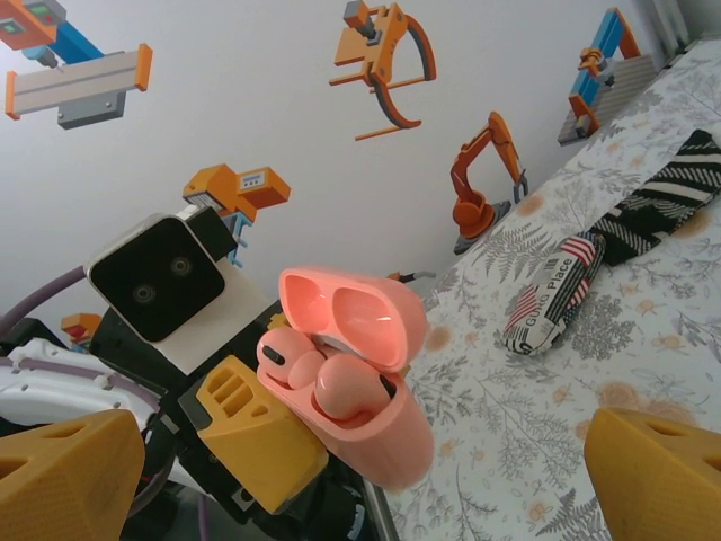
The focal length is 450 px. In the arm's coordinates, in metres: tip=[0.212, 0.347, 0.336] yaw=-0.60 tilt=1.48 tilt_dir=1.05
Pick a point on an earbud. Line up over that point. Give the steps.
Earbud: at (352, 388)
Where the gripper would land: (383, 446)
Error right in the picture ≈ -0.002 m
Error up in the picture ≈ 0.011 m
Picture right, in the arm's axes = (cos(yaw), sin(yaw)) = (cos(-0.60), sin(-0.60)) = (0.825, -0.565)
Picture up, in the arm's axes = (-sin(yaw), cos(yaw)) = (0.565, 0.825)
Move = error right × picture right + error up × picture up = -0.002 × (0.825, -0.565) + 0.011 × (0.565, 0.825) = (0.005, 0.010) m
New position = tip + move = (0.212, 0.347) + (0.005, 0.010) = (0.217, 0.357) m
Distance to move = √(0.005² + 0.010²) = 0.011 m
Lined up before moving (within 0.02 m)? 0.011 < 0.02, so yes
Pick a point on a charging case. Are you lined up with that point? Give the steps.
Charging case: at (372, 315)
Where the gripper would land: (383, 446)
Error right in the picture ≈ 0.008 m (measured in the arm's xy plane; from this camera angle, the point appears left of the landing spot)
Error up in the picture ≈ 0.025 m
Picture right, in the arm's axes = (cos(yaw), sin(yaw)) = (cos(-0.60), sin(-0.60)) = (0.825, -0.565)
Picture up, in the arm's axes = (-sin(yaw), cos(yaw)) = (0.565, 0.825)
Move = error right × picture right + error up × picture up = 0.008 × (0.825, -0.565) + 0.025 × (0.565, 0.825) = (0.021, 0.016) m
New position = tip + move = (0.212, 0.347) + (0.021, 0.016) = (0.233, 0.363) m
Distance to move = √(0.021² + 0.016²) = 0.026 m
Lined up (within 0.02 m)? 0.026 ≥ 0.02, so no
